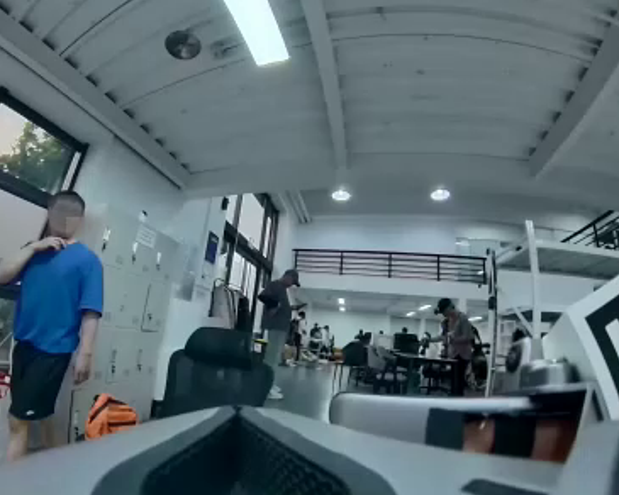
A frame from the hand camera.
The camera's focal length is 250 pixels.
Would you say the chair at (214, 370) lies more than 70 cm from where the camera is? True or false?
True.

how far apart the spot at pixel (419, 319) and the spot at pixel (311, 228)
A rough figure will do.
About 312 cm.

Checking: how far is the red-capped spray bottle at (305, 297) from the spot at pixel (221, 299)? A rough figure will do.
Not in this picture.

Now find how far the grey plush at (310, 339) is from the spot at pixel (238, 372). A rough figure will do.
Grey plush not found.

Let me check the distance from the spot at pixel (129, 119) to the bag at (109, 412). A rough figure will do.
About 251 cm.

